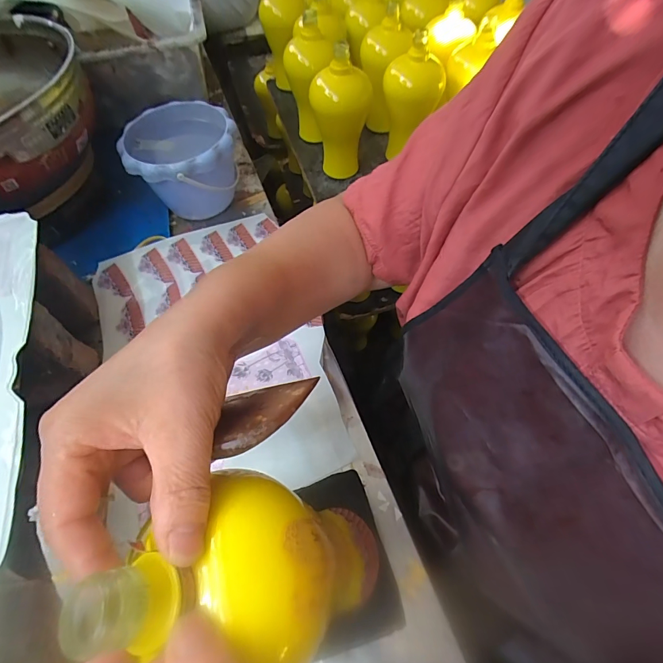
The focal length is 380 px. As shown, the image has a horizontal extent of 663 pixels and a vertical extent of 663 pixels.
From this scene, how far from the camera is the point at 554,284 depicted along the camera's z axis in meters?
0.211

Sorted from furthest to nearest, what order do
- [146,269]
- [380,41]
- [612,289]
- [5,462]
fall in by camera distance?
[380,41] > [146,269] > [5,462] > [612,289]

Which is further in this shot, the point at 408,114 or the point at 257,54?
the point at 257,54

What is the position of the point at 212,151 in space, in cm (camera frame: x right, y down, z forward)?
(-15.2, -23.0, 48.4)

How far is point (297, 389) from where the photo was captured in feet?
0.668

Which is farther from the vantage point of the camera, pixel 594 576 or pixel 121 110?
pixel 121 110

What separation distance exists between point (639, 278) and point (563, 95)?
9.7 cm

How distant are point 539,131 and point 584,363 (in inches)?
4.94

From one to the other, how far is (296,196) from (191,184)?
753 mm

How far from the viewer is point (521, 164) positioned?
21.0 centimetres

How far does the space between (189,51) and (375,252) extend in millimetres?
551

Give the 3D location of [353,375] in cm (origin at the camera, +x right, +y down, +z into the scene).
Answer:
(6.1, 12.2, 104.6)

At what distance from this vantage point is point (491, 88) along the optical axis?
0.706 ft

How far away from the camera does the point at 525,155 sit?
0.207 m

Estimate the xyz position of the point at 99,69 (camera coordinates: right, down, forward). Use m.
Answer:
(-0.374, -0.421, 0.608)

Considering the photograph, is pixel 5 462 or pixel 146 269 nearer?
pixel 5 462

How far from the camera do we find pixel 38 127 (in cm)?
42.0

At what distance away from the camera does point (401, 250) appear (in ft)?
1.033

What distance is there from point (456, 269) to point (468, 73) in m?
0.589

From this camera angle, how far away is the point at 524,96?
198mm

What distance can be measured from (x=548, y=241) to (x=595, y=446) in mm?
110

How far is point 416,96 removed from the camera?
0.630 metres

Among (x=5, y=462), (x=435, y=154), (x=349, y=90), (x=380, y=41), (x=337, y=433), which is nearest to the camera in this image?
(x=435, y=154)
